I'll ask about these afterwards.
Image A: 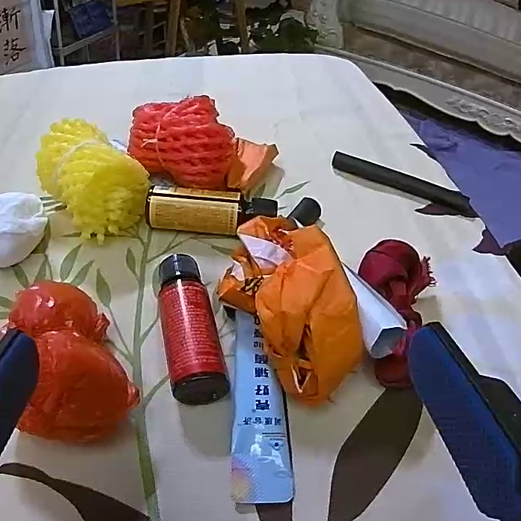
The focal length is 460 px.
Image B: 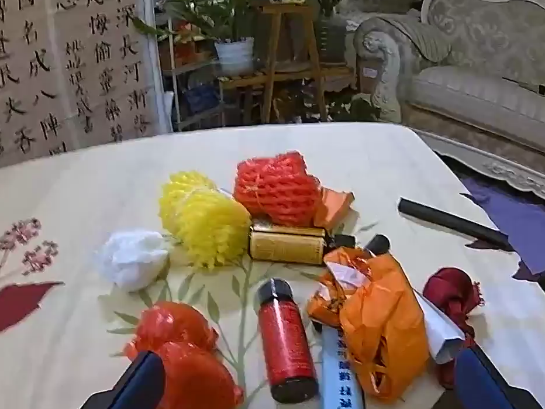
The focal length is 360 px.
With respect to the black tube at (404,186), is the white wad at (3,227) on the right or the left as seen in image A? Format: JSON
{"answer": "left"}
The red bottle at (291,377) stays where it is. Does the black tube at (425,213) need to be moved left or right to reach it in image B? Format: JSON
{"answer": "left"}
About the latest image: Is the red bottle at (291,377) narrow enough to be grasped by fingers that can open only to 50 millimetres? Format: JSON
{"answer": true}
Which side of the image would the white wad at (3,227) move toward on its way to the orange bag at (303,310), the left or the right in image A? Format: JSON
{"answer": "right"}
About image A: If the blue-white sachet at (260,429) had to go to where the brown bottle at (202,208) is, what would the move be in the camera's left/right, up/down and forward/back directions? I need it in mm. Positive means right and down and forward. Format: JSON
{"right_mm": -26, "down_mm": -86, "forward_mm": 83}
